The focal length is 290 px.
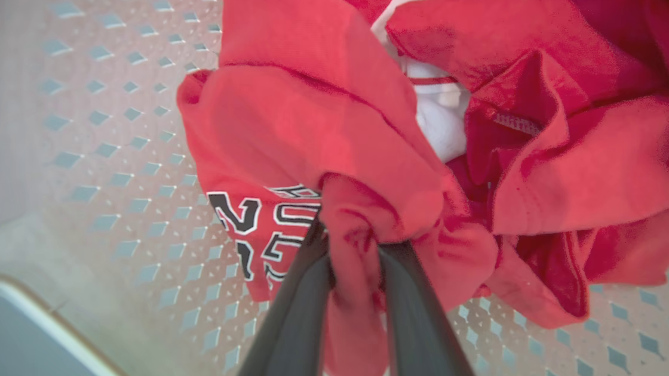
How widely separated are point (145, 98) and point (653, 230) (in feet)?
0.724

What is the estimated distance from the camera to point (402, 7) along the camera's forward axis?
0.429 feet

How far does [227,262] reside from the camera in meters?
0.147

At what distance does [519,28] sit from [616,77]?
44mm

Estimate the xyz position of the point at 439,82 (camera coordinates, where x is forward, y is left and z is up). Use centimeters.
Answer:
(14.3, -5.3, 5.3)

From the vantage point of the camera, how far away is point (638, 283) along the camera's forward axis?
12.0 cm

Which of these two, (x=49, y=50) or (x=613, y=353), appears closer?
(x=49, y=50)

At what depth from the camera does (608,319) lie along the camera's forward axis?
0.395 feet

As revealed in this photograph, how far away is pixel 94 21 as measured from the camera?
3.54 inches

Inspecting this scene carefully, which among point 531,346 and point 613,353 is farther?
point 531,346

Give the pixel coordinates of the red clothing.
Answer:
(301, 125)

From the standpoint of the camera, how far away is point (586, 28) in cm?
10.7

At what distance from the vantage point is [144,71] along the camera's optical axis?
0.117 m

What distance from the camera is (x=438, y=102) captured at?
0.477 ft

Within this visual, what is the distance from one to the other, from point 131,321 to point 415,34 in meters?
0.160

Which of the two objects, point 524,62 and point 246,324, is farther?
point 246,324

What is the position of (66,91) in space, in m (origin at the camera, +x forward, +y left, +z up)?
(0.094, 0.087, 0.031)
